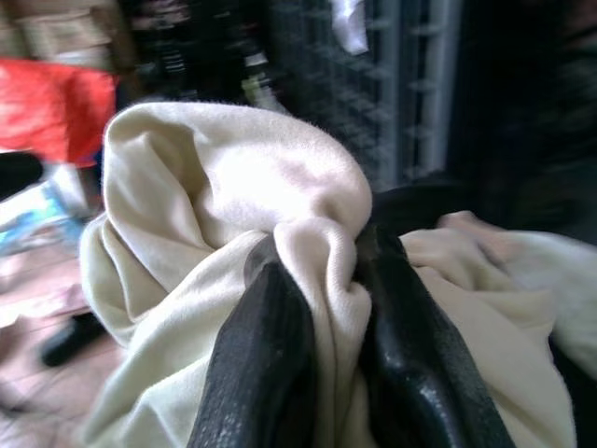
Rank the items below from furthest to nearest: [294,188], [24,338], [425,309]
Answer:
1. [24,338]
2. [294,188]
3. [425,309]

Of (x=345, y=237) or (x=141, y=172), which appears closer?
(x=345, y=237)

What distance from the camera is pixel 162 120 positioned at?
10.3 centimetres

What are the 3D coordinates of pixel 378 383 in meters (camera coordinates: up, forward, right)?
(-0.025, 0.058, 0.012)

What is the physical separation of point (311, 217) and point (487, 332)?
56 mm

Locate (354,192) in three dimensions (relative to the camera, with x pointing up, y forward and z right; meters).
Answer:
(0.006, 0.080, 0.012)

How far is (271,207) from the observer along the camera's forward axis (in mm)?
91

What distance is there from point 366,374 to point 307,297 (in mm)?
16

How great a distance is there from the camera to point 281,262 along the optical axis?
6.9 cm

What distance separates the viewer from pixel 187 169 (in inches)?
4.42

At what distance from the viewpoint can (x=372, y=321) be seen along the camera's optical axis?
62 millimetres

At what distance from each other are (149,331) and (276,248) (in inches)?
1.98

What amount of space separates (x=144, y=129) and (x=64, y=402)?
0.973m

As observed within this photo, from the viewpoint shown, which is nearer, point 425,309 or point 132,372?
point 425,309

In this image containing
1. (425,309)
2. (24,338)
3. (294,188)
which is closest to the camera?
(425,309)

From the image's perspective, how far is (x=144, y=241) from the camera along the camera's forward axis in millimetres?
114

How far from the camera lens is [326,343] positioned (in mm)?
61

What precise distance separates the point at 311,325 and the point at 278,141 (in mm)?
45

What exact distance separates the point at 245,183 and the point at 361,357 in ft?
0.170

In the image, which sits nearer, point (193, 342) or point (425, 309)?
point (425, 309)

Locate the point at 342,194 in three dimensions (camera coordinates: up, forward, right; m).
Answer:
(0.005, 0.080, 0.009)

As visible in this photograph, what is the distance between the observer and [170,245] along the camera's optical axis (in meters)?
0.115

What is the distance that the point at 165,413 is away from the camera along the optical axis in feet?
0.291
